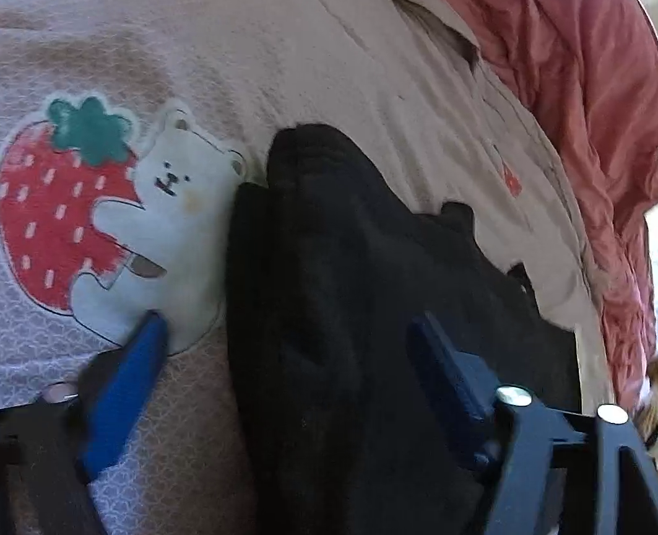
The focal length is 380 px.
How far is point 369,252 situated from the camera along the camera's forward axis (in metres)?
0.133

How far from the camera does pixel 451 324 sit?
0.541 ft

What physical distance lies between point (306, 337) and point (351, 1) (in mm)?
279

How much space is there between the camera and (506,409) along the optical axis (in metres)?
0.075

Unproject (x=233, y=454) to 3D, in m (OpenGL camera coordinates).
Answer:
(-0.029, -0.061, -0.110)

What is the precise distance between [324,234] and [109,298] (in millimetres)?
69

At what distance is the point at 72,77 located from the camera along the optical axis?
97 mm

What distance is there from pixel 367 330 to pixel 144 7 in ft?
0.515

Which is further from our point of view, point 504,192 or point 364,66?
point 504,192

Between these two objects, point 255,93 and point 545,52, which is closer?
point 255,93

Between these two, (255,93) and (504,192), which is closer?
(255,93)

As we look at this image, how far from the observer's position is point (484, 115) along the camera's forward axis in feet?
1.346

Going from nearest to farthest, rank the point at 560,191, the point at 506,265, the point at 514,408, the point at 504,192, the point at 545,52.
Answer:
1. the point at 514,408
2. the point at 506,265
3. the point at 504,192
4. the point at 545,52
5. the point at 560,191

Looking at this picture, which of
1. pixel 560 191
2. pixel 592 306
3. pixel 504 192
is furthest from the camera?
pixel 592 306

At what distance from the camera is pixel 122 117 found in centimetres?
11.0

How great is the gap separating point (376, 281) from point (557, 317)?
409mm

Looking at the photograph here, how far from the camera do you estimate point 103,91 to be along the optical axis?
10.5 cm

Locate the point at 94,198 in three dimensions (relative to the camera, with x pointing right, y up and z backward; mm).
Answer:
(-71, 20, -99)

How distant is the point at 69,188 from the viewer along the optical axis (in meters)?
0.094

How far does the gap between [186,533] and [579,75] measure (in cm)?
71.4

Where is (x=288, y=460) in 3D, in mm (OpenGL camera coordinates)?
(-10, -55, -98)

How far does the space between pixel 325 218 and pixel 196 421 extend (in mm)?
76

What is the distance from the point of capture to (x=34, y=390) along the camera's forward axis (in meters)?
0.074
